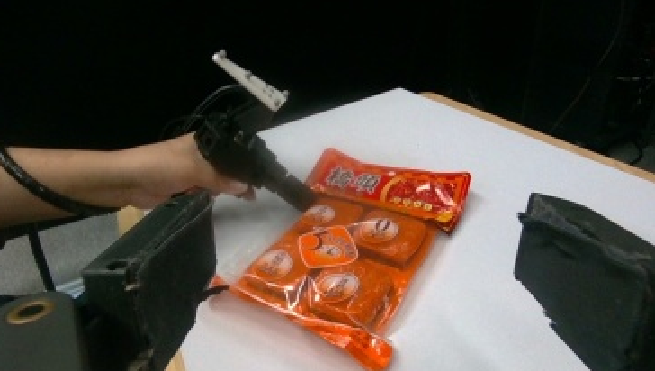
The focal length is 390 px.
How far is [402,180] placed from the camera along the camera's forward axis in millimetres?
428

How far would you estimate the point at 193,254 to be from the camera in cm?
8.1

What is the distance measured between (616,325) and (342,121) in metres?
0.60

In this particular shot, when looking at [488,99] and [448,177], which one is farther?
[488,99]

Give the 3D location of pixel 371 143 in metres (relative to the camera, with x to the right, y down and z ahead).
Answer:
(0.065, -0.062, 0.582)

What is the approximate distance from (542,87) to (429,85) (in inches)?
17.03

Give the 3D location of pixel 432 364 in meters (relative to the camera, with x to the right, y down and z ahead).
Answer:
(0.075, 0.128, 0.275)

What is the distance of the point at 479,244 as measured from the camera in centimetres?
37.5

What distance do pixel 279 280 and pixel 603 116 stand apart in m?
1.63

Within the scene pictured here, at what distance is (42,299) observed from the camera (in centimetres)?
6.0

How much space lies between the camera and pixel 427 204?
40.0cm

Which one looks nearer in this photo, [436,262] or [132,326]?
[132,326]

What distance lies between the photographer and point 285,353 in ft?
0.98

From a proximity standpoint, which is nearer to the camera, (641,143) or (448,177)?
(448,177)

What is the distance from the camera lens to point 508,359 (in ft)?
0.89

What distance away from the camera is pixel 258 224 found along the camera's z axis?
444 millimetres

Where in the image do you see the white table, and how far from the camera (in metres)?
[524,161], 0.491 metres

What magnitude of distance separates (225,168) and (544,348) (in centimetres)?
30.6
